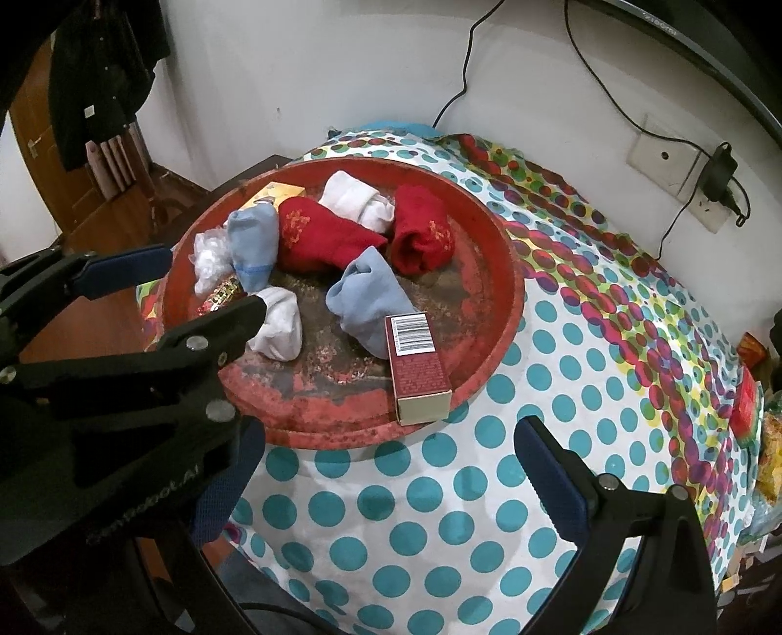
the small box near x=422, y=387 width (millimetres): 27
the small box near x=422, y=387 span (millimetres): 65
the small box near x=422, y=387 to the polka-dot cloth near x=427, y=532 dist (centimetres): 10.6
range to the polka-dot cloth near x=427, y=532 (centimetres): 16.4
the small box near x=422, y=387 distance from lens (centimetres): 14.6
